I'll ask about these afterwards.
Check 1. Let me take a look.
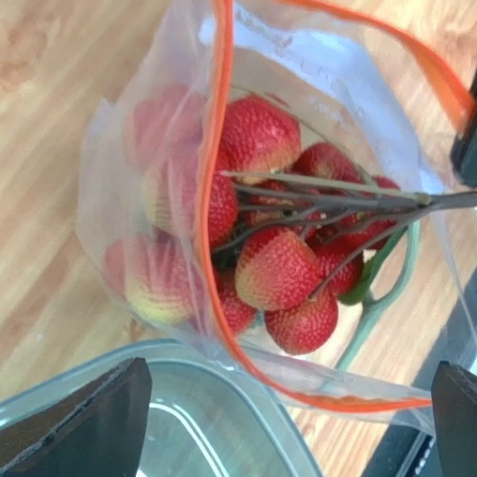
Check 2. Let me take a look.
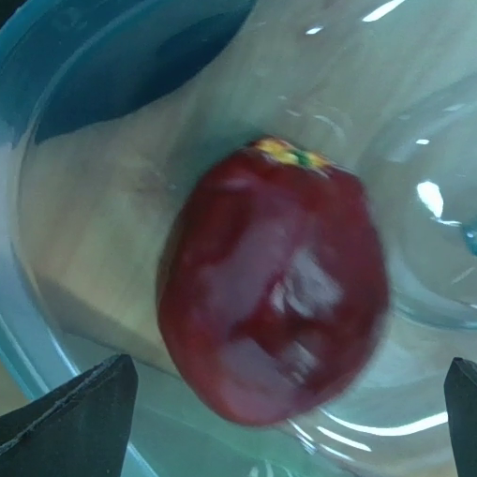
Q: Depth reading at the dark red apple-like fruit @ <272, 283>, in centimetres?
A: 19.1 cm
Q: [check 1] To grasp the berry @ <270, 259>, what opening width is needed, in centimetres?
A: 3.5 cm
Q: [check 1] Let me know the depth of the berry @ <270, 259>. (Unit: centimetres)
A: 25.4 cm
